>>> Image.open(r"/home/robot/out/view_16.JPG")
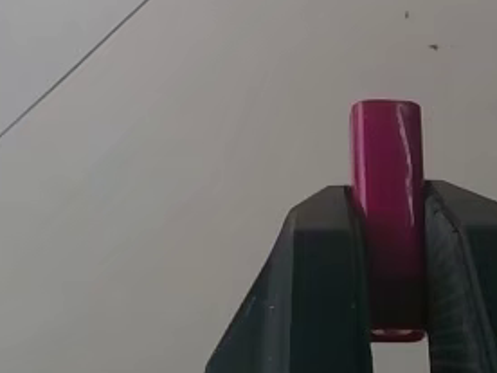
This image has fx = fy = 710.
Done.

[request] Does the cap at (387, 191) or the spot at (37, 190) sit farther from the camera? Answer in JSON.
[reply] {"result": "spot at (37, 190)"}
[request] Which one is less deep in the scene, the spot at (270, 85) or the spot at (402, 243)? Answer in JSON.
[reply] {"result": "spot at (402, 243)"}
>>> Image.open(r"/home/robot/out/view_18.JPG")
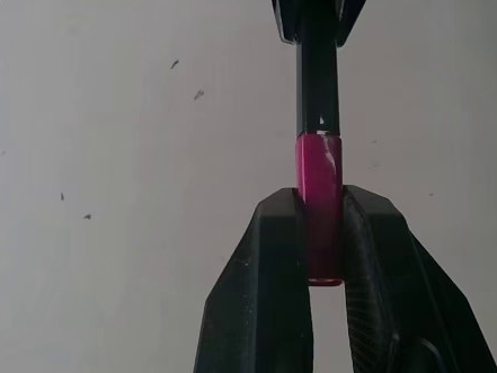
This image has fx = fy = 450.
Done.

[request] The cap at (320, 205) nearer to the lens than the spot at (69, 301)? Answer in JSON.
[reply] {"result": true}
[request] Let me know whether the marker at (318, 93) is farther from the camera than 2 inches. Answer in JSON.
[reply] {"result": true}
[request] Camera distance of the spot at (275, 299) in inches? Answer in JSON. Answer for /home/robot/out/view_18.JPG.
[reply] {"result_in": 2.5}
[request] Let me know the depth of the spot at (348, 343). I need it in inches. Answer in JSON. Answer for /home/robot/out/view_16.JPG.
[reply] {"result_in": 2.5}
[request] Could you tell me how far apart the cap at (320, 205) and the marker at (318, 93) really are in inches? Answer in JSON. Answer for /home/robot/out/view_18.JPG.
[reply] {"result_in": 1.0}
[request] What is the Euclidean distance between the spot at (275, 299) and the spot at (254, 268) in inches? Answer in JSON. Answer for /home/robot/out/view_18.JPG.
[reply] {"result_in": 0.3}
